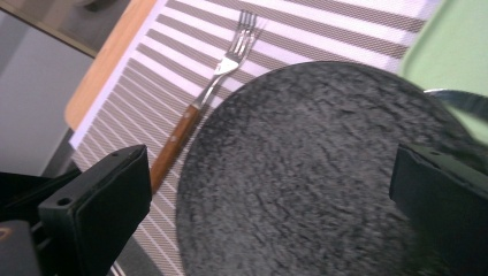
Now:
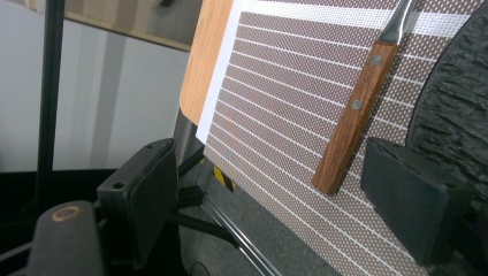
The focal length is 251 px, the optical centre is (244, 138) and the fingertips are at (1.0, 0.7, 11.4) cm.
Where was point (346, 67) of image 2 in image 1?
[176, 113]
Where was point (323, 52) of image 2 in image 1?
[168, 101]
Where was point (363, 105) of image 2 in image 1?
[176, 139]
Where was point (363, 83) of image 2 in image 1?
[178, 127]
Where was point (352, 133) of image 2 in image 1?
[167, 156]
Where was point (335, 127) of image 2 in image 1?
[161, 149]
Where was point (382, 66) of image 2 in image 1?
[189, 119]
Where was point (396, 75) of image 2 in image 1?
[198, 126]
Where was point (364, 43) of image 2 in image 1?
[187, 102]
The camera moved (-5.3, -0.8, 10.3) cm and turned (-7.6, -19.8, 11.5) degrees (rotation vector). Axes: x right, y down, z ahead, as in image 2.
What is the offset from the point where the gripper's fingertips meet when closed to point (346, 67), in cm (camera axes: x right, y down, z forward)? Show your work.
Same point in image 1: (176, 113)
Lens distortion: small
Without the rotation = (176, 113) rotated by (7.6, 19.8, -11.5) degrees = (257, 85)
Parallax in x = 257 - 346 = -89 px
Pixels from centre = 257 - 244 = 13 px
Depth = (focal length × move right - pixels from centre × move ahead) / parallax = (251 × (-5.3) - 13 × 10.3) / (-89) = (-1330.3 - 133.9) / (-89) = -1464.2 / (-89) = 16.5 cm
Right of the camera = (x - centre x) × depth / focal length = (346 - 244) × 16.5 / 251 = 6.7 cm
Down from the camera = (y - centre y) × depth / focal length = (67 - 138) × 16.5 / 251 = -4.7 cm
From the fingertips = (right, down, depth) - fingertips = (6.7, -4.7, 16.5) - (1.0, 0.7, 11.4) = (5.7, -5.4, 5.1) cm
Would the fingertips close on that exact spot? no
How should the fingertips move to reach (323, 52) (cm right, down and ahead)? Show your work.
Same point in image 1: (168, 101)
Lens distortion: small
Without the rotation = (168, 101) rotated by (7.6, 19.8, -11.5) degrees = (247, 76)
Parallax in x = 247 - 323 = -76 px
Pixels from centre = 247 - 244 = 3 px
Depth = (focal length × move right - pixels from centre × move ahead) / parallax = (251 × (-5.3) - 3 × 10.3) / (-76) = (-1330.3 - 30.9) / (-76) = -1361.2 / (-76) = 17.9 cm
Right of the camera = (x - centre x) × depth / focal length = (323 - 244) × 17.9 / 251 = 5.6 cm
Down from the camera = (y - centre y) × depth / focal length = (52 - 138) × 17.9 / 251 = -6.1 cm
From the fingertips = (right, down, depth) - fingertips = (5.6, -6.1, 17.9) - (1.0, 0.7, 11.4) = (4.6, -6.8, 6.5) cm
Would the fingertips close on that exact spot? no
